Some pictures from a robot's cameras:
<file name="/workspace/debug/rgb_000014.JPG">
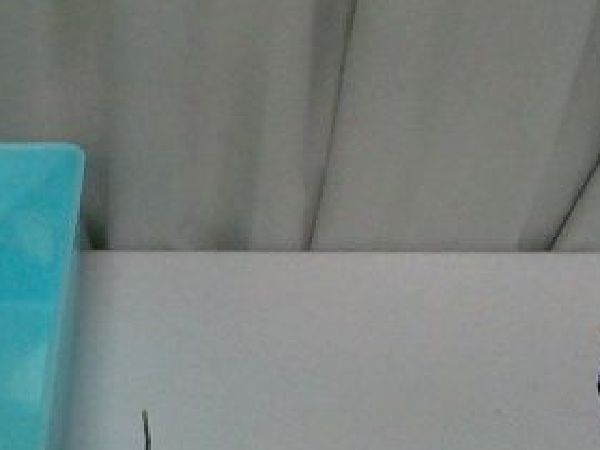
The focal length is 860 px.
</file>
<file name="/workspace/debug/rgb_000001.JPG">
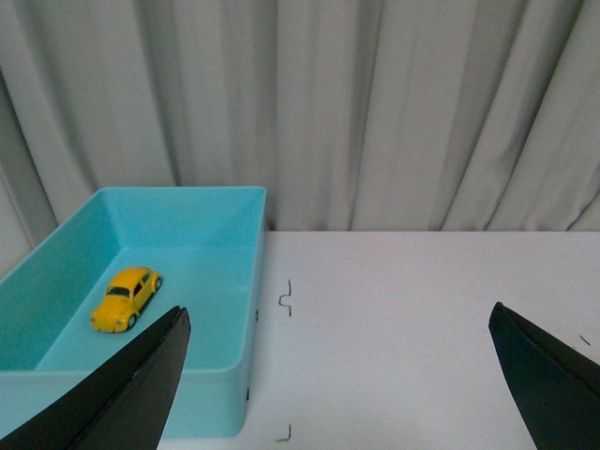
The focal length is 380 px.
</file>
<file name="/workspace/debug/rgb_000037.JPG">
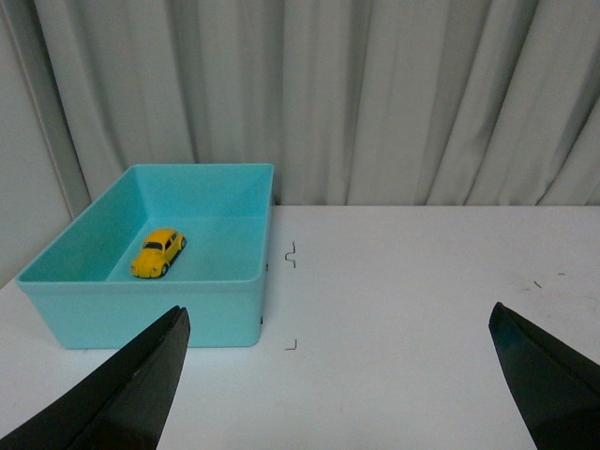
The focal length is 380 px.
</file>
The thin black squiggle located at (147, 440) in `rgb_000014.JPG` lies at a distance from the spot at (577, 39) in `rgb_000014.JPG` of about 30.3 cm.
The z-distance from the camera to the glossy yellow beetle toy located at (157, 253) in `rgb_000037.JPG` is 49.8 cm.
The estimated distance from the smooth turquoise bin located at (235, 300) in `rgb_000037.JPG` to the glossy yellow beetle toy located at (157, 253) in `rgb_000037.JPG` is 19.2 cm.
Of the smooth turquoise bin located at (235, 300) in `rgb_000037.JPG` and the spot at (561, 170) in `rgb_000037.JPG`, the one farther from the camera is the spot at (561, 170) in `rgb_000037.JPG`.
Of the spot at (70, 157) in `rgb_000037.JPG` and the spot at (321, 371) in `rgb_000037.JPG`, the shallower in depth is the spot at (321, 371) in `rgb_000037.JPG`.
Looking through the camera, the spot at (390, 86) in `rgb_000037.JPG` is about 56.0 cm away.
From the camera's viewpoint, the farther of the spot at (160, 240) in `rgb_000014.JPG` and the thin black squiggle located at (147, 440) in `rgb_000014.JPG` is the spot at (160, 240) in `rgb_000014.JPG`.
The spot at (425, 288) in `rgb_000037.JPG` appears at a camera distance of 51.0 cm.
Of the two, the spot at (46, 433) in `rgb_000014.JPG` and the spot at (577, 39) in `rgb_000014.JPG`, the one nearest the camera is the spot at (46, 433) in `rgb_000014.JPG`.
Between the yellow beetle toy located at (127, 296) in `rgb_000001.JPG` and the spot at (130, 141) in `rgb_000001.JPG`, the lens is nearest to the yellow beetle toy located at (127, 296) in `rgb_000001.JPG`.
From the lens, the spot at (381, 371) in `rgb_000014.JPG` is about 47.7 cm away.
